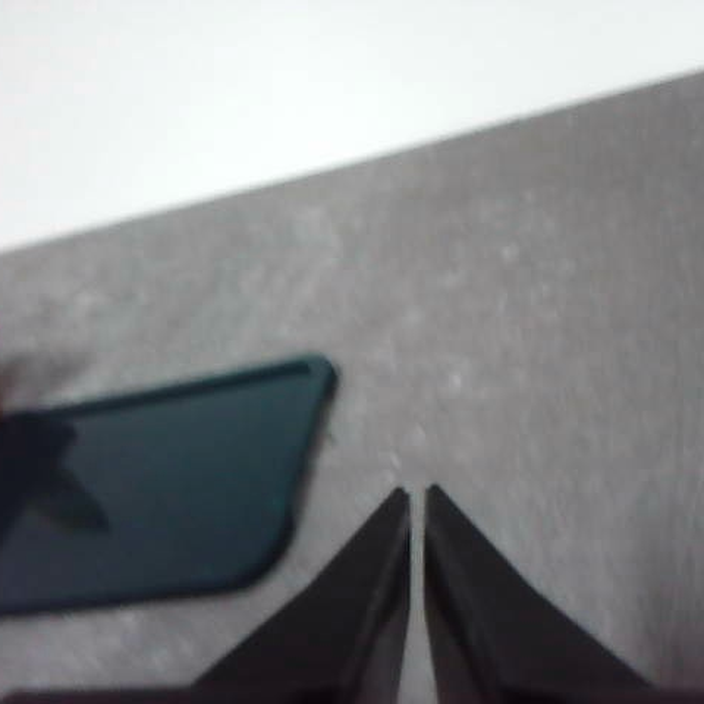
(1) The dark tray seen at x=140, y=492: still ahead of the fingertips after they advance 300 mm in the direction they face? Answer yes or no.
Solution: no
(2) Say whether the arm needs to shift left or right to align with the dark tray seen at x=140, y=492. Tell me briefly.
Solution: Going by the photo, left.
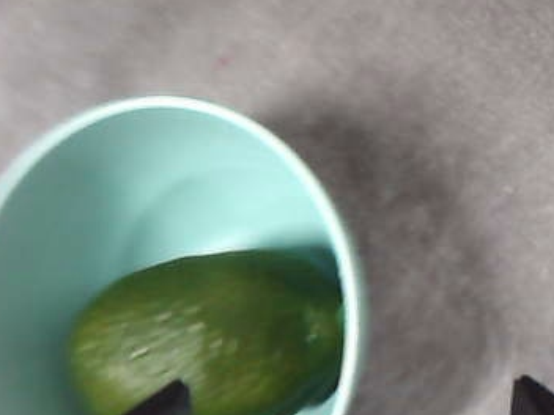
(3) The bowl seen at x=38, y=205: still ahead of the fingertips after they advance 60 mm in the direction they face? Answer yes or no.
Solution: yes
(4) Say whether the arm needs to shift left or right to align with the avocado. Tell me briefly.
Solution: Going by the photo, left.
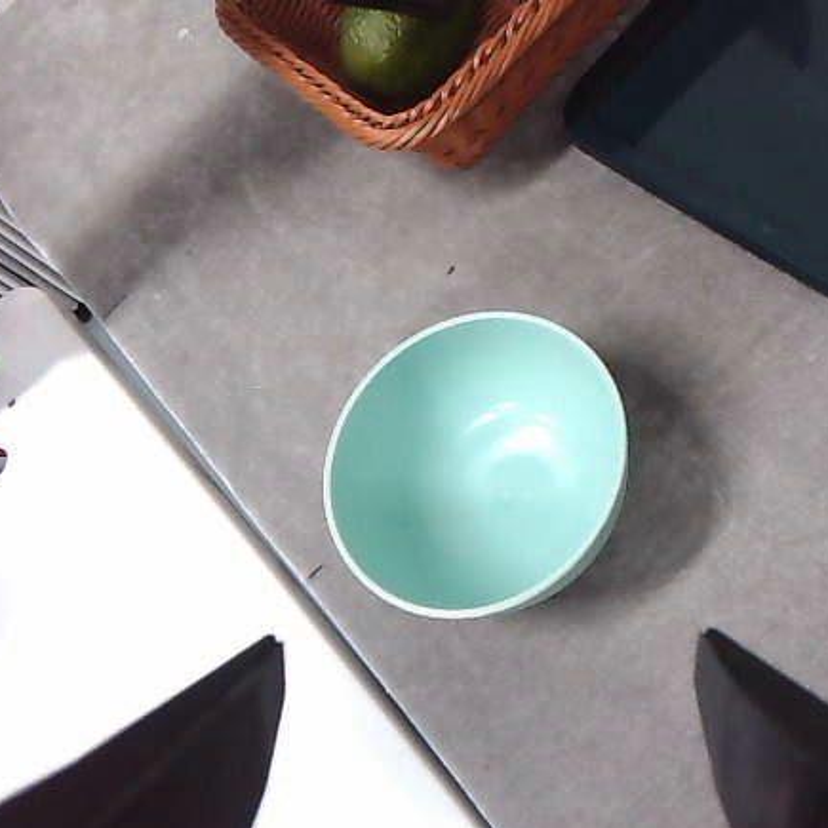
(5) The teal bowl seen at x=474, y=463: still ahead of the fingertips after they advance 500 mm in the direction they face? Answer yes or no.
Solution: no
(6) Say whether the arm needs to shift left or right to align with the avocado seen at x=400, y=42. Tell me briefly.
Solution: Going by the photo, left.
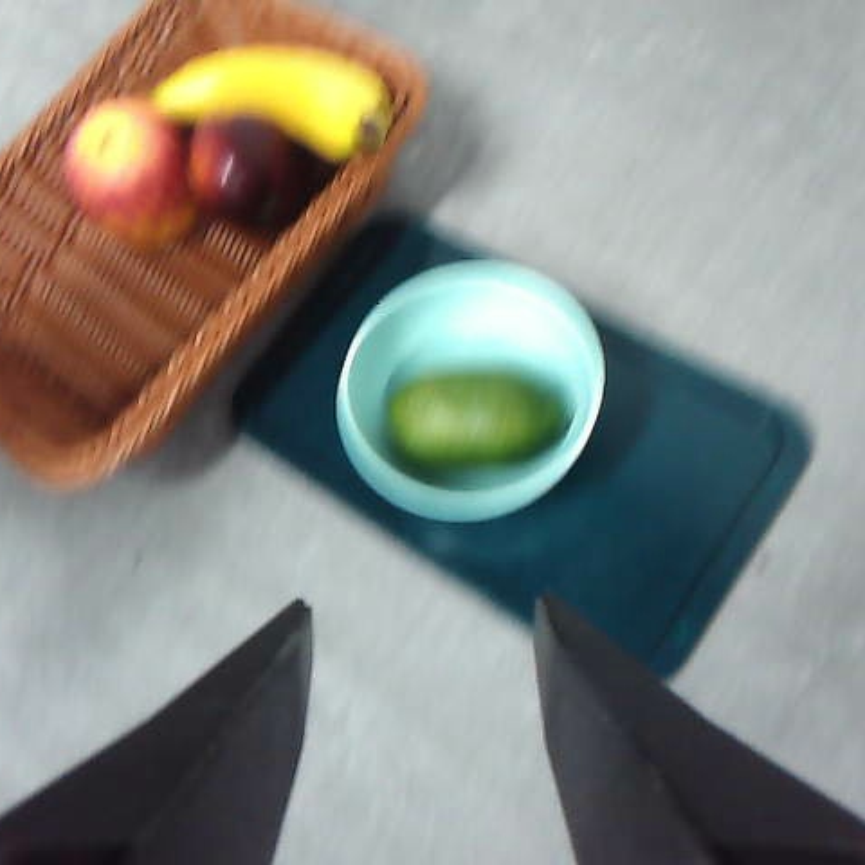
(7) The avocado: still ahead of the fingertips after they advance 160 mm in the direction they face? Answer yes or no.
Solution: yes
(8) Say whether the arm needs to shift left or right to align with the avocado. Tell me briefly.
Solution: Going by the photo, right.
